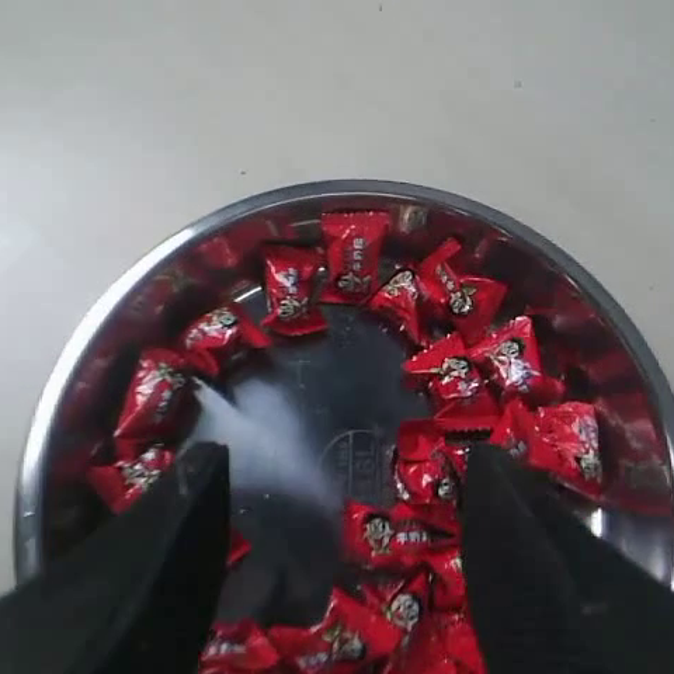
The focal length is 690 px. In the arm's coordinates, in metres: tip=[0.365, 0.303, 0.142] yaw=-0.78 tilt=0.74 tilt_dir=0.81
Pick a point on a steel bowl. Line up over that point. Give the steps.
Steel bowl: pixel (72, 381)
Where the gripper would land: (346, 537)
Error right in the image ≈ -0.097 m
Error up in the image ≈ 0.050 m
Image right, in the arm's axes = (cos(yaw), sin(yaw)) = (cos(-0.78), sin(-0.78)) = (0.711, -0.703)
Image up, in the arm's axes = (-sin(yaw), cos(yaw)) = (0.703, 0.711)
Move = error right × image right + error up × image up = -0.097 × (0.711, -0.703) + 0.050 × (0.703, 0.711) = (-0.034, 0.104) m
New position = tip + move = (0.365, 0.303) + (-0.034, 0.104) = (0.331, 0.407) m
Distance to move = √((-0.034)² + 0.104²) = 0.109 m
Lined up before the move (within 0.02 m)? 0.109 ≥ 0.02, so no
